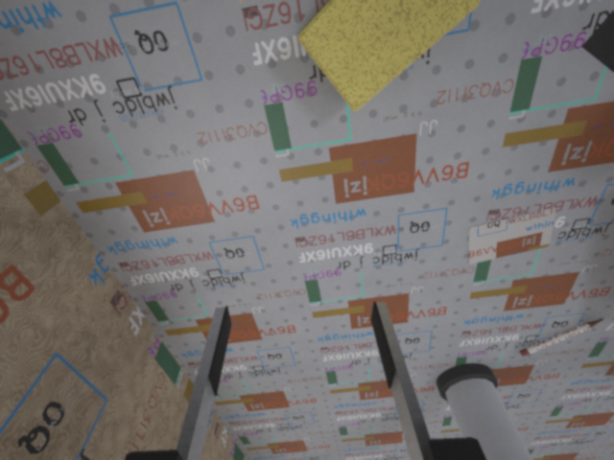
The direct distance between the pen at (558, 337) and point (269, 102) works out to 0.498 meters.
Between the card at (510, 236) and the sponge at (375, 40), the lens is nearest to the sponge.
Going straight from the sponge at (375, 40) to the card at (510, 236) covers 0.258 meters.
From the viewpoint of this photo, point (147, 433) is 0.368 meters away.
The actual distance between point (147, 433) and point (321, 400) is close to 0.278 meters.
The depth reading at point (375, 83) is 0.209 meters.
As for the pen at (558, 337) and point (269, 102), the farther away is the pen at (558, 337).
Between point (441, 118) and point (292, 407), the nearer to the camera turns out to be point (441, 118).
